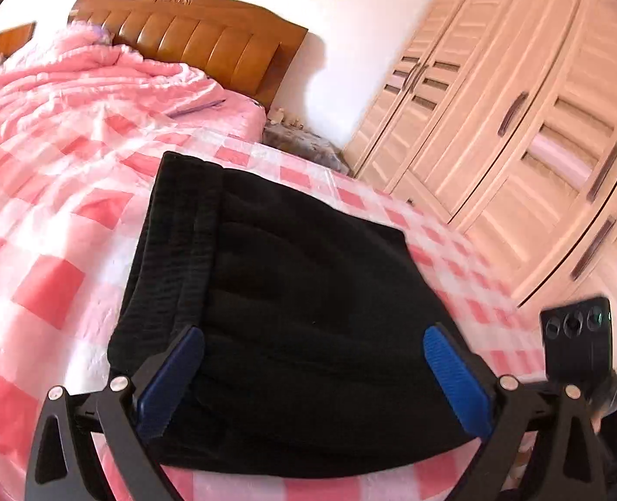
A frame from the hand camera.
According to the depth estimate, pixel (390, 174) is 1.30 meters from the camera.
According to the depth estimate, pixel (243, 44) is 1.22 meters from the camera.
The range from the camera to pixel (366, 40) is 1.37 meters.
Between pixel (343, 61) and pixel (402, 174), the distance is 0.97 meters.
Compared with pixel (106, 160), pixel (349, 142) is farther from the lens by 1.56 meters.
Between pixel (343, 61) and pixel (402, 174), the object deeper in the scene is pixel (343, 61).
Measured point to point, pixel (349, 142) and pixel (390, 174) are 0.67 meters apart.
